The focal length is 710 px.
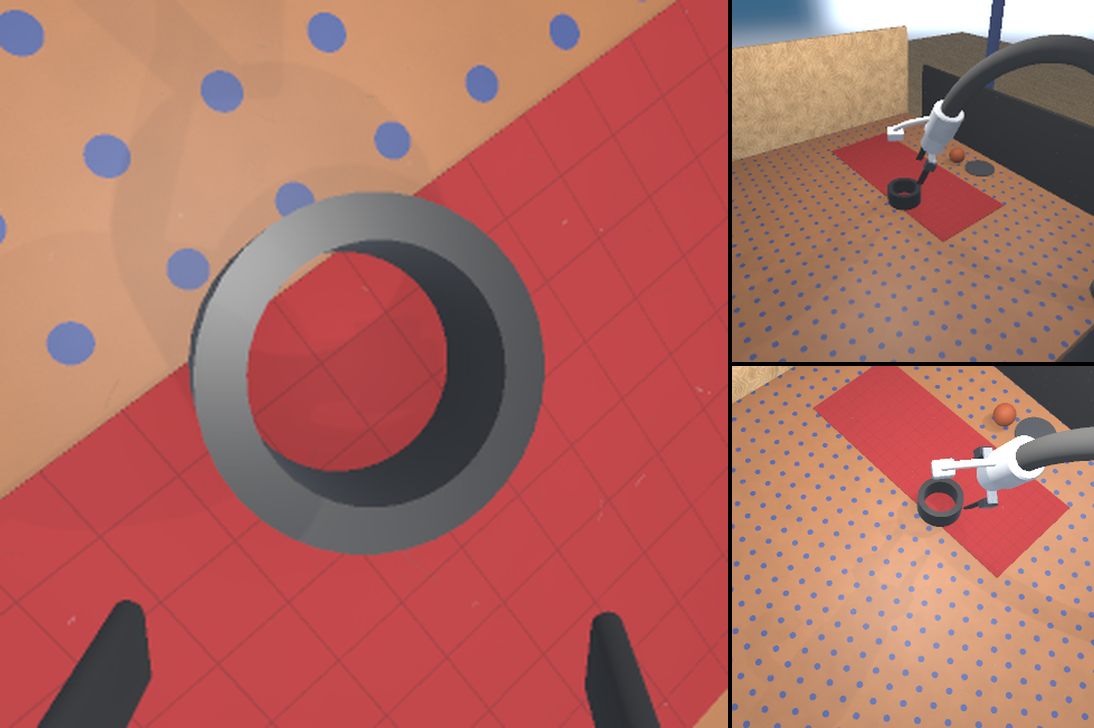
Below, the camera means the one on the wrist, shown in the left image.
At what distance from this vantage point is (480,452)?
0.697 ft

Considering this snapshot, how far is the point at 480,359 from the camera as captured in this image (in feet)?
0.753

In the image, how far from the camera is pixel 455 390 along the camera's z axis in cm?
24.8

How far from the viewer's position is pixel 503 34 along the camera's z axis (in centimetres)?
25.6

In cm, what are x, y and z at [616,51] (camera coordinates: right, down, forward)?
(9.9, -12.2, 26.7)

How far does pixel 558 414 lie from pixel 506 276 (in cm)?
8.4

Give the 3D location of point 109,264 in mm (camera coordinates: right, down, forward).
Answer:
(-78, -31, 230)

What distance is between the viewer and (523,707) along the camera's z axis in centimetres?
27.8

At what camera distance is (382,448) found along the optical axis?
0.255m

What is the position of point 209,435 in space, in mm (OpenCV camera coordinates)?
(-39, 18, 192)

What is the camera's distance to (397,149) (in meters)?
0.250

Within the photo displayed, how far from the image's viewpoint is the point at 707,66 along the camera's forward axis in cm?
27.8

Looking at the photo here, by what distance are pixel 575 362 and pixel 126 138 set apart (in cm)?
17.7

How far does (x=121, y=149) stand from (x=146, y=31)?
1.49 inches

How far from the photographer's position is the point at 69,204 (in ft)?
0.741
